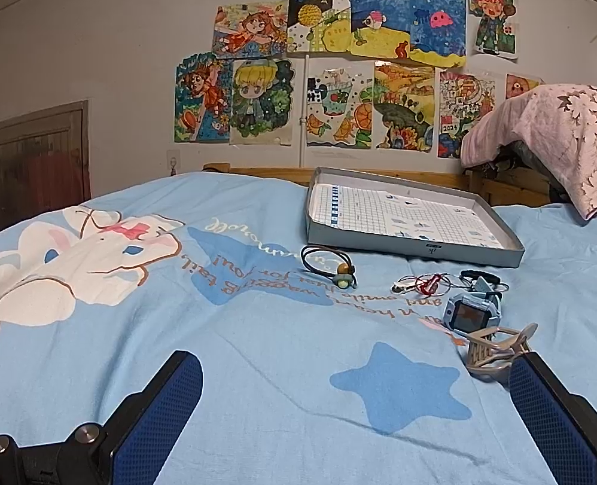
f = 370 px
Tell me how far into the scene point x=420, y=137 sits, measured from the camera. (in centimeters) I'd say 141.9 centimeters.
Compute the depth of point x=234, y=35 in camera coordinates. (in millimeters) It's roughly 1345 millimeters from the lens.
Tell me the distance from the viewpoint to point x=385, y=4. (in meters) Depth: 1.272 meters.
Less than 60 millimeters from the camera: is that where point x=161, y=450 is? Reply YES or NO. NO
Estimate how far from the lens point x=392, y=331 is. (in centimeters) Approximately 30.3 centimeters.
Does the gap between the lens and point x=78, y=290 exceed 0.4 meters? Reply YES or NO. NO
